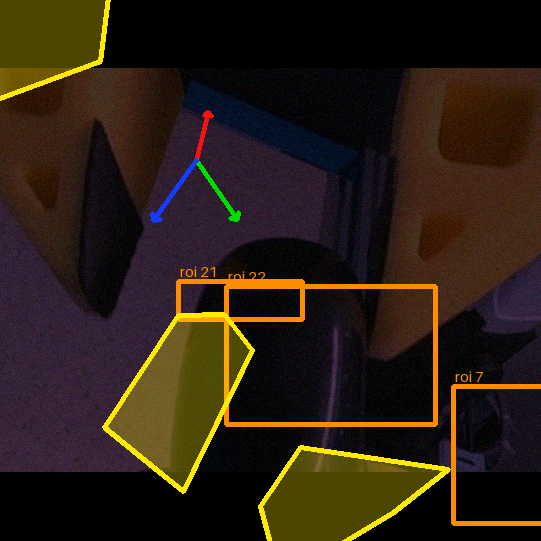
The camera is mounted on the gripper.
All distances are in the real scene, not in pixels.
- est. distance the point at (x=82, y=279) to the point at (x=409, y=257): 1.6 inches.
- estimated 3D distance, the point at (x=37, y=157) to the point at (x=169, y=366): 17.6 inches.
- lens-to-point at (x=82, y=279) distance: 3.5 inches.
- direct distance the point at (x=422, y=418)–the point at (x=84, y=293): 19.7 inches.
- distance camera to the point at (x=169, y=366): 20.7 inches.
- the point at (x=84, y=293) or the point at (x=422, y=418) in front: The point at (x=84, y=293).
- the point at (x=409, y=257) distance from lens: 3.3 inches.
